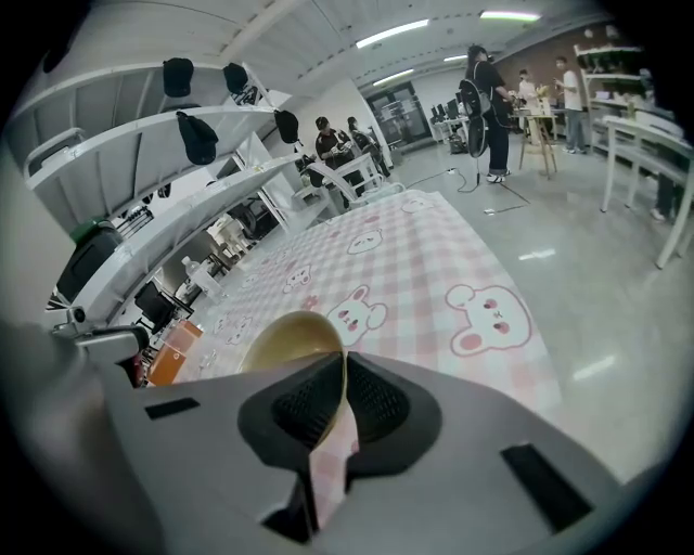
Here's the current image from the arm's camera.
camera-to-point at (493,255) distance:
17.2 cm
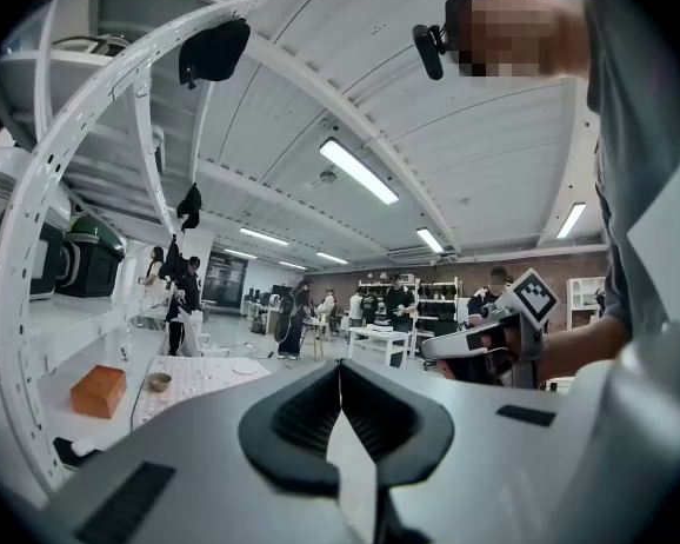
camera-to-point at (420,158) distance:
180.3 cm
